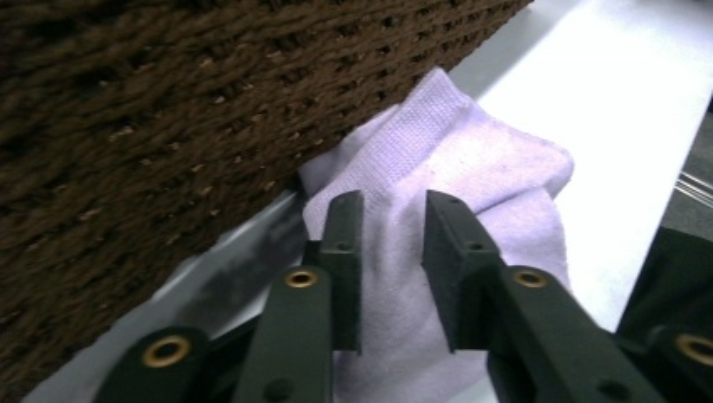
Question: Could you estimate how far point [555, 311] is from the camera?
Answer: ~62 mm

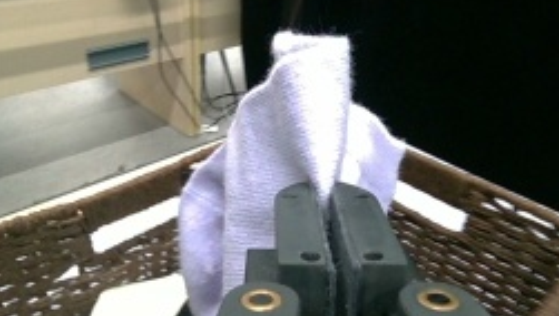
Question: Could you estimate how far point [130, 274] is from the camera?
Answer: ~366 mm

